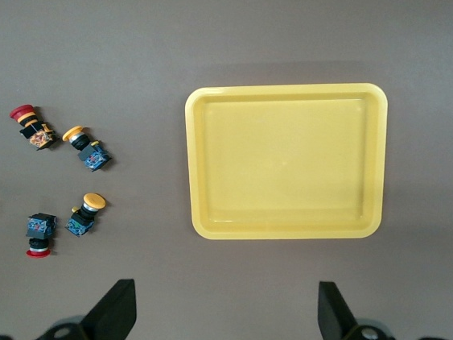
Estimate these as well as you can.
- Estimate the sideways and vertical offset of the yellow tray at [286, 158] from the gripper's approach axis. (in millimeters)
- In the gripper frame, pointing the fingers straight at the yellow tray at [286, 158] calls for a shift of 76 mm right and 44 mm up.
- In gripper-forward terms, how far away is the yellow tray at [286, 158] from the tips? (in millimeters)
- Along where the gripper points, the separation between its tips and the yellow tray is 398 mm.
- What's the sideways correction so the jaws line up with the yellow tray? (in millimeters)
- The lateral shift required before the jaws line up with the yellow tray is 76 mm right.
